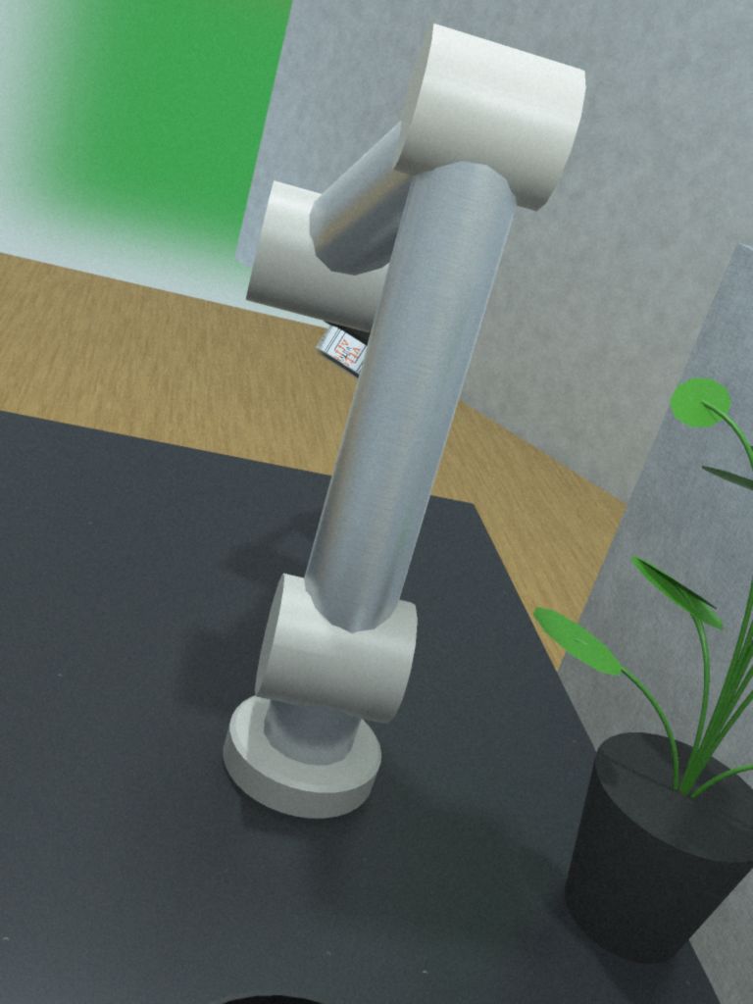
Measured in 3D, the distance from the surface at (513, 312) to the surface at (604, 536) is 113 cm.
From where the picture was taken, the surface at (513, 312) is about 429 cm away.
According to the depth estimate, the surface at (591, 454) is 406 cm from the camera.
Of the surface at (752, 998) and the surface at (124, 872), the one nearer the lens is the surface at (124, 872).
